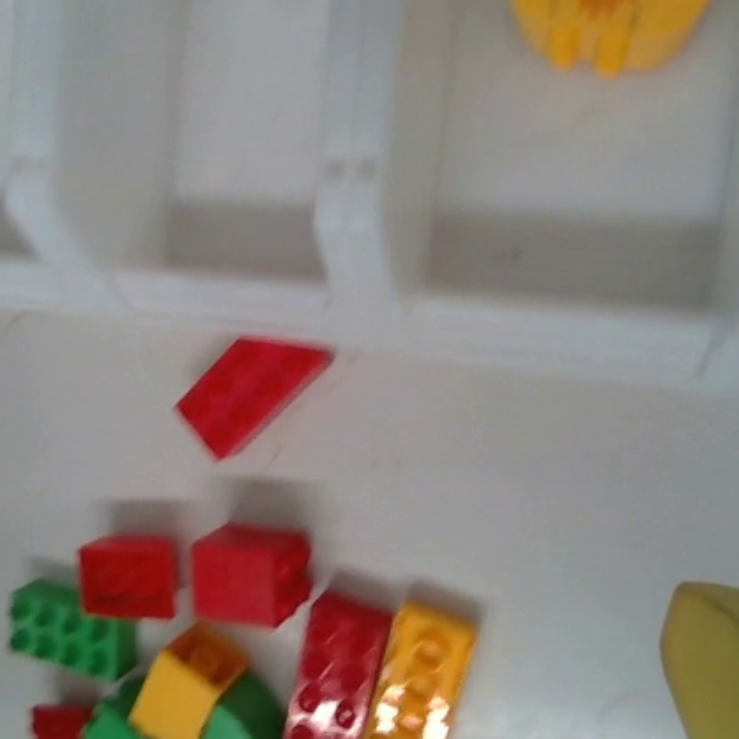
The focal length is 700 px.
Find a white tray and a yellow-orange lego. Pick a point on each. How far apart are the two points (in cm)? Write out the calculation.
White tray: at (255, 154), depth ~ 29.7 cm
Yellow-orange lego: at (432, 644), depth ~ 27.1 cm
Gap across the image ~ 21.2 cm
Depth gap = 29.7 - 27.1 = 2.6 cm
Distance = sqrt(gap across the image**2 + depth gap**2) = sqrt(21.2**2 + 2.6**2) = 21.4 cm
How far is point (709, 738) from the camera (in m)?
0.086
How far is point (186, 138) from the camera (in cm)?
30.8
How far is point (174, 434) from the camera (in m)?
0.324
